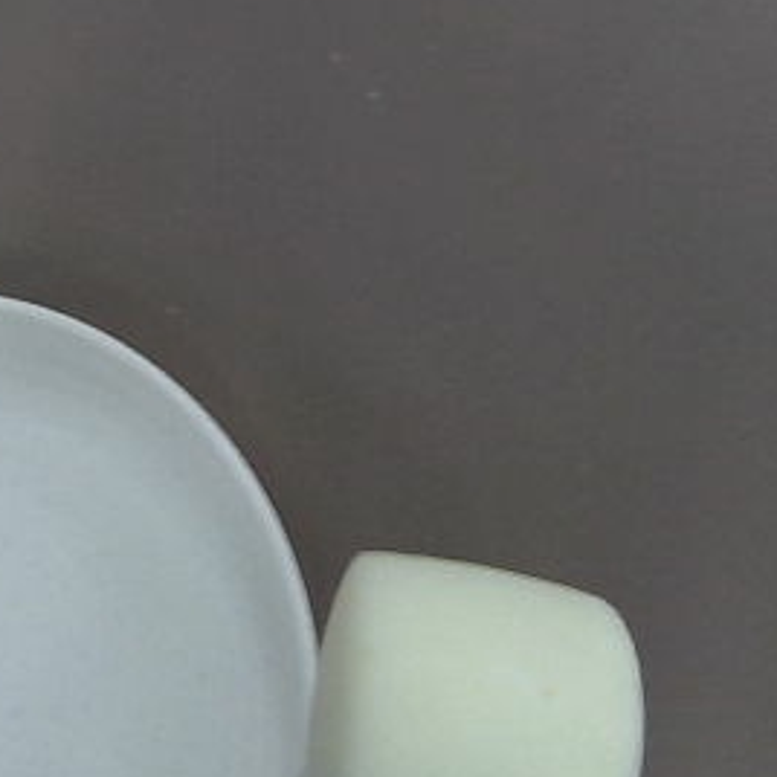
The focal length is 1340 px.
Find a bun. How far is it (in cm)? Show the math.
Location: (479, 726)
Opposite edges: (313, 733), (643, 763)
Size in pixels = sqrt((643 - 313)**2 + (763 - 733)**2) = 331 px
Actual size ~ 4.2 cm
Distance from the camera = focal length * actual size / size in pixels = 1340 * 4.2 / 331 = 17.0 cm
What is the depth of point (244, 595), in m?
0.314
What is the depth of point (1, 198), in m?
0.362
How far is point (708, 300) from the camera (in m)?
0.327
